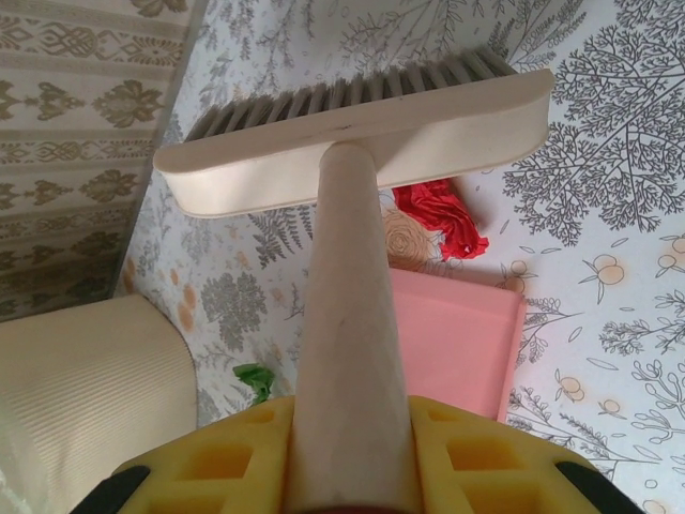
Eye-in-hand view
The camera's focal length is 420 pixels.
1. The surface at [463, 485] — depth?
6.1 cm
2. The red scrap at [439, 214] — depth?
23.3 cm
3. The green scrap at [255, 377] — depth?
41.5 cm
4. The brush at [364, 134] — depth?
14.7 cm
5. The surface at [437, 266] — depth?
26.3 cm
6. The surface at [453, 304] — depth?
26.0 cm
